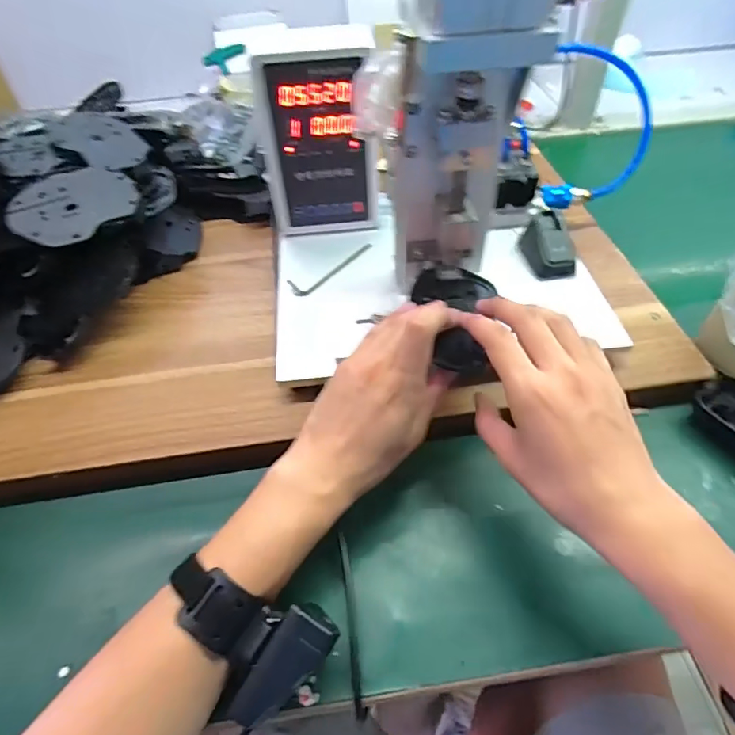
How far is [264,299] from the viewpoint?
20.72 inches

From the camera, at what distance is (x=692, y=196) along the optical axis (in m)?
1.095

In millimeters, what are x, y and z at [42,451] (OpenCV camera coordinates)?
(-269, 69, 413)

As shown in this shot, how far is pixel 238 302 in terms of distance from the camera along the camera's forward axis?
0.527 metres

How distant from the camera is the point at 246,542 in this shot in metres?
0.308

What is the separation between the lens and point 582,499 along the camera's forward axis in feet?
0.913

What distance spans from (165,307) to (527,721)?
576mm

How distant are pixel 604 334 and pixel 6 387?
0.532 m

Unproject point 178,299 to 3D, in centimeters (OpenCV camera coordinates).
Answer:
(-20.1, -7.2, 53.1)

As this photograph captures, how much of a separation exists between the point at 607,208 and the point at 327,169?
37.34 inches

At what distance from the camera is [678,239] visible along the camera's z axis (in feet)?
3.751

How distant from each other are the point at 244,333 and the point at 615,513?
361 mm

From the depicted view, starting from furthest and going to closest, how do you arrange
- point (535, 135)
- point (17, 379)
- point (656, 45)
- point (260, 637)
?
point (656, 45) → point (535, 135) → point (17, 379) → point (260, 637)

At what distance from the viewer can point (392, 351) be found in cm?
34.2

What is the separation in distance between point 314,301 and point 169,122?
46.9 cm

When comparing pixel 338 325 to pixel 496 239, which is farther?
pixel 496 239

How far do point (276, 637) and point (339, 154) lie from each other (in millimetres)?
419

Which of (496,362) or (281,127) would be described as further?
(281,127)

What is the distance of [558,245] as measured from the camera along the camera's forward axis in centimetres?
47.6

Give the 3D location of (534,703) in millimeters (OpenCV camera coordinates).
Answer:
(171, 344, 512)

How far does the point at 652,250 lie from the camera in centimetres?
118.3

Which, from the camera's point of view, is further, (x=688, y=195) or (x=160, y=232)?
(x=688, y=195)

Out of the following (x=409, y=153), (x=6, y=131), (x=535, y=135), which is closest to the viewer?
(x=409, y=153)
